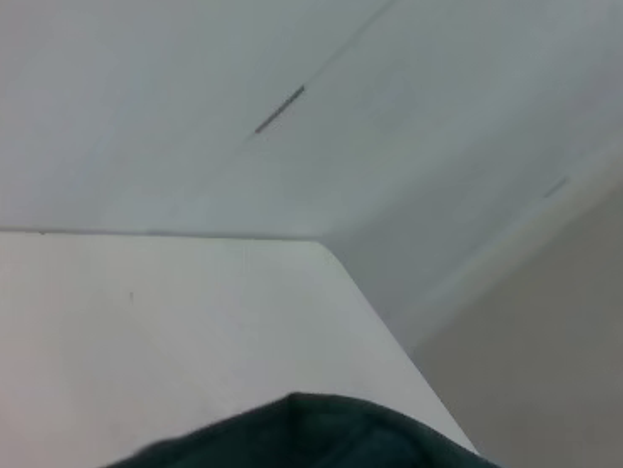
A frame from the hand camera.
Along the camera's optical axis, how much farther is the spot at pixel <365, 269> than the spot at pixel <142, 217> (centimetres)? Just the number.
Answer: 41
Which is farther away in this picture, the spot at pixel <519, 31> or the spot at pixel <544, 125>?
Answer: spot at pixel <544, 125>
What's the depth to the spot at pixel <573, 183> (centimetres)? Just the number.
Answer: 129
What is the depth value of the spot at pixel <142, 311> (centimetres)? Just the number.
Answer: 63
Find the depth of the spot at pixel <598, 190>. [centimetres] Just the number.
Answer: 143
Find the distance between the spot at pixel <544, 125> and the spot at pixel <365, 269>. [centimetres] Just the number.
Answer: 23
